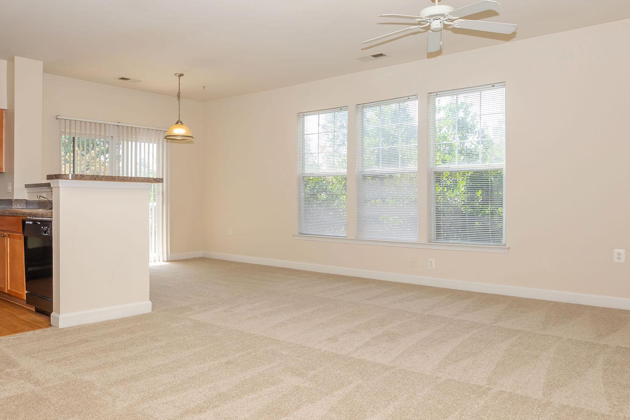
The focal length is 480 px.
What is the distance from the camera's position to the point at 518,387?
118 inches

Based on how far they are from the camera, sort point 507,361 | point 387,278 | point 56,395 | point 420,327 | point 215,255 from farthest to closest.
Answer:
point 215,255 > point 387,278 > point 420,327 > point 507,361 > point 56,395

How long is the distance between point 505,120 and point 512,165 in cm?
53

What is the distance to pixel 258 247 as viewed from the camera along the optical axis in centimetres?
814

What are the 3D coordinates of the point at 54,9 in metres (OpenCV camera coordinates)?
(-2.46, -1.90, 4.26)

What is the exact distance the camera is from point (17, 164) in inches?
223

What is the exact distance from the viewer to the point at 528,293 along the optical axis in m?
5.73

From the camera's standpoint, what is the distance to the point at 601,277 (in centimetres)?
540

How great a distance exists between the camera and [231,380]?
285 centimetres

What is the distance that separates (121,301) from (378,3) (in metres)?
3.61

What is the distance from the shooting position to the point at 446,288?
6200mm

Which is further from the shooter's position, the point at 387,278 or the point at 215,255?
the point at 215,255

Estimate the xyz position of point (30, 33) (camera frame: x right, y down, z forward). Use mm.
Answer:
(-3088, -1925, 4877)

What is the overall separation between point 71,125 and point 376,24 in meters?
4.58

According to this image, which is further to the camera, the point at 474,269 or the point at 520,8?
the point at 474,269

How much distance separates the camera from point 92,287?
159 inches

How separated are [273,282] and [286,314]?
1770 millimetres

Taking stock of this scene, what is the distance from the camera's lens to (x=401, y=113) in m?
6.64

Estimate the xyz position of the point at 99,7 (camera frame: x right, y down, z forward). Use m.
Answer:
(-2.02, -1.90, 4.29)

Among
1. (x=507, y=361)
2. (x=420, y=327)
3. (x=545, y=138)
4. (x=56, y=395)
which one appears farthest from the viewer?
(x=545, y=138)

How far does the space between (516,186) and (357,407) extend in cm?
401

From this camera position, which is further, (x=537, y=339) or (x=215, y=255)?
(x=215, y=255)

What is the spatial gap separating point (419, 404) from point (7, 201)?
5.63 metres
